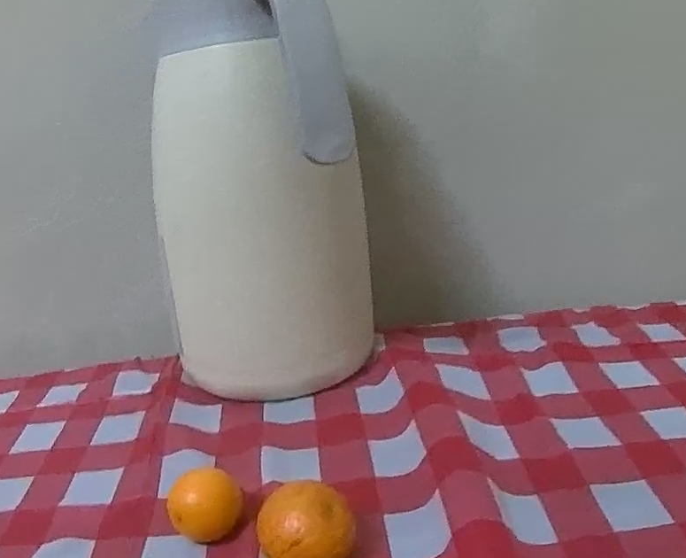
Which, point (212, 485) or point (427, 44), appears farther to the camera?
point (427, 44)

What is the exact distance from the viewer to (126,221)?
492mm

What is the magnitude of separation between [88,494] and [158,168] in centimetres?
18.9

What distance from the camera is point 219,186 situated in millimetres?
356

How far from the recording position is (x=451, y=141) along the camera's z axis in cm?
49.2

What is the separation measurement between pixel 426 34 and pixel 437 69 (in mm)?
28

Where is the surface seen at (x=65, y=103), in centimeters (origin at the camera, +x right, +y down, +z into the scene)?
(-21.0, -14.2, 46.4)

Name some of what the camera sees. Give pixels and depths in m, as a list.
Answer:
- cream jug [267, 187]: 0.356 m

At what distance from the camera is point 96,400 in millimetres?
414

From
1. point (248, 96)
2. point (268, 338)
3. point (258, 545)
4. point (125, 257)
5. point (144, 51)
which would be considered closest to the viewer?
point (258, 545)

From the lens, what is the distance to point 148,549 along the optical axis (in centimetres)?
26.6

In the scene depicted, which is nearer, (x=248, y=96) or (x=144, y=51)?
(x=248, y=96)

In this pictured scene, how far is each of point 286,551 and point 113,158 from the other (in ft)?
1.16

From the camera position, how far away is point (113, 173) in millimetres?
482

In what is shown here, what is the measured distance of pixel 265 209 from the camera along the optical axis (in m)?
0.36

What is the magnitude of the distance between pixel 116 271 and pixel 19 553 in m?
0.27

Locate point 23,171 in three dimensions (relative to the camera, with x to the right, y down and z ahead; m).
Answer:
(-0.249, -0.094, 0.475)

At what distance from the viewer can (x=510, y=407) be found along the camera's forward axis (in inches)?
14.12
